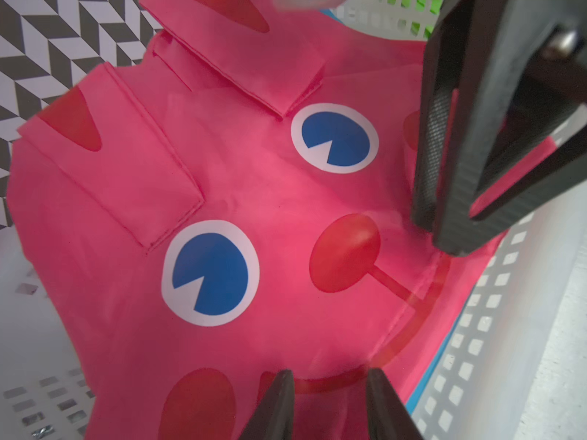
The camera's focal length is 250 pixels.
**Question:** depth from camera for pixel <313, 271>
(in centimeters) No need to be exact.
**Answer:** 12

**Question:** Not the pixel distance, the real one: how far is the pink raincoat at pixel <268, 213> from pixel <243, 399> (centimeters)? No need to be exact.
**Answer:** 8

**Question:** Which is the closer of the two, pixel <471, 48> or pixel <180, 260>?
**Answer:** pixel <471, 48>

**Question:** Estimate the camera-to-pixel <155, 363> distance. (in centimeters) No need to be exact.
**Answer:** 12

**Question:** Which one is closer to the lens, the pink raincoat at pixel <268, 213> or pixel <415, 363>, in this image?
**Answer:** pixel <415, 363>

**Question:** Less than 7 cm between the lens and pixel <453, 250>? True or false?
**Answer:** false

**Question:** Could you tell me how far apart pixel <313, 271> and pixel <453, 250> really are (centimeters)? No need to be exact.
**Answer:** 6

